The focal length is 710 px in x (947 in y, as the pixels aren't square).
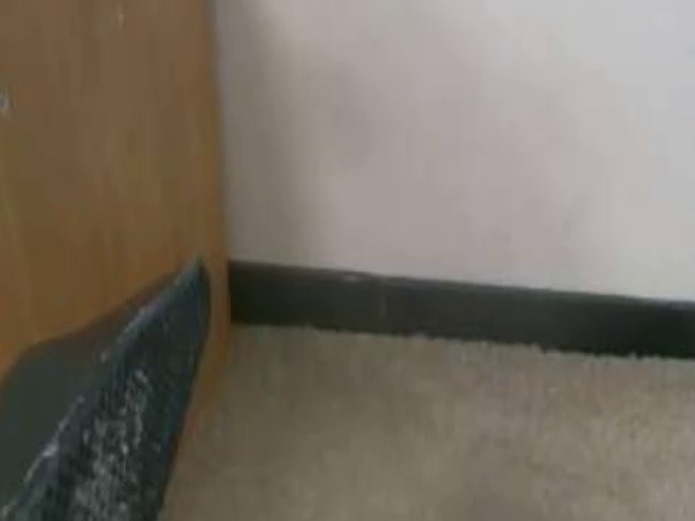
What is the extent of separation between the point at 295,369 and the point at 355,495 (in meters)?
0.14

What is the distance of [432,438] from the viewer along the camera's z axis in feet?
2.11

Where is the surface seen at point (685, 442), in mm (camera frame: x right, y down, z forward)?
(322, 131, 637)

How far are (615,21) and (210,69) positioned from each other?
1.192 feet

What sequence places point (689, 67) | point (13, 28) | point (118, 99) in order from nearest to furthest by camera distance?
point (13, 28), point (118, 99), point (689, 67)

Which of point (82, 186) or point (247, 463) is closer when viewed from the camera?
point (82, 186)

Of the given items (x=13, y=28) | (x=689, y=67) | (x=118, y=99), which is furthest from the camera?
(x=689, y=67)

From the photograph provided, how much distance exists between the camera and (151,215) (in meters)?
0.56

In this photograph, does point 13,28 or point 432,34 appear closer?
point 13,28

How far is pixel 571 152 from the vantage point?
65.9 cm

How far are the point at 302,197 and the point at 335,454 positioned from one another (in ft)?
0.65

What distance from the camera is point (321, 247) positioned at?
73.2cm

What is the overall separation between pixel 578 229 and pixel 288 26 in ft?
1.04

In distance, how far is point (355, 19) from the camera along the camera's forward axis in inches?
25.31

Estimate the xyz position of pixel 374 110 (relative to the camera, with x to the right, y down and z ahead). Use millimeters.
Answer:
(28, -107, 672)

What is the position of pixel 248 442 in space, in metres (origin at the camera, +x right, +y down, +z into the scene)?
(-0.084, 0.121, 0.643)

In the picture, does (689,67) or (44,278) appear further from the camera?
(689,67)

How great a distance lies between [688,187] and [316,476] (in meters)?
0.41

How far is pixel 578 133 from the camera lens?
2.135 ft

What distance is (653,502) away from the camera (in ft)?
1.95

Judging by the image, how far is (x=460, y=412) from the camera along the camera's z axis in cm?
66.7

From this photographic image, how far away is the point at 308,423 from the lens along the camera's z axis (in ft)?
2.15

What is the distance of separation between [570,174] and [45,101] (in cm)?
45.9
